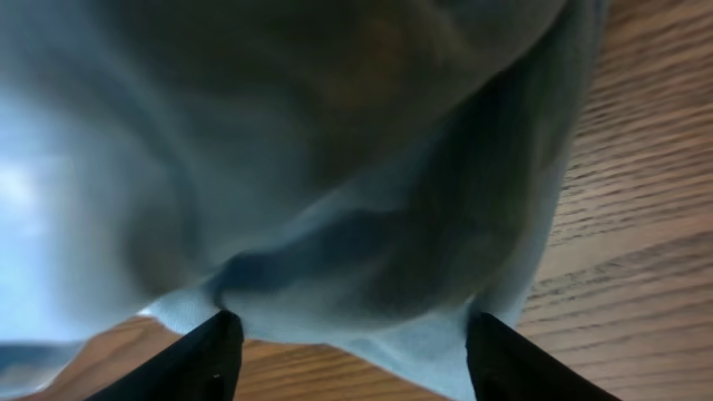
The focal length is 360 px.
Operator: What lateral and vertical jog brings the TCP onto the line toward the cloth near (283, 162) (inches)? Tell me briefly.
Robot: That's 0.8 inches left and 1.5 inches up.
